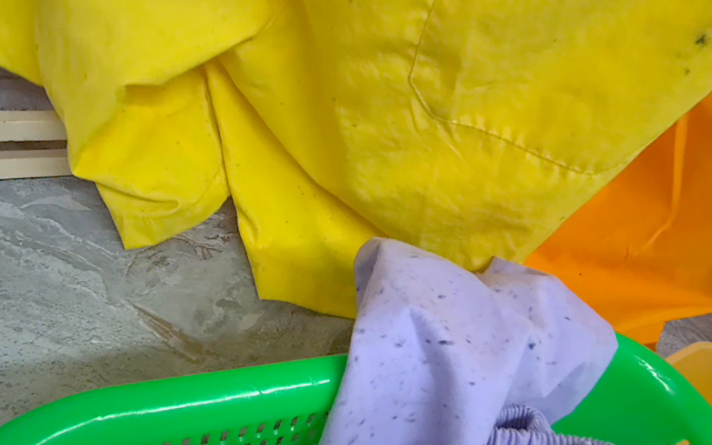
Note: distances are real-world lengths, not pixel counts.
Distance (the spot at pixel x=689, y=333, the spot at pixel x=678, y=413):
0.288 meters
estimated depth of the spot at pixel x=358, y=102:
0.269 meters
further back: the spot at pixel x=312, y=181 or the spot at pixel x=689, y=333:
The spot at pixel x=689, y=333
dist the spot at pixel x=358, y=102 to the spot at pixel x=265, y=191:
0.083 meters
range to the spot at pixel x=138, y=66:
0.251 meters
the spot at pixel x=616, y=369 depth from viewpoint:
0.283 meters
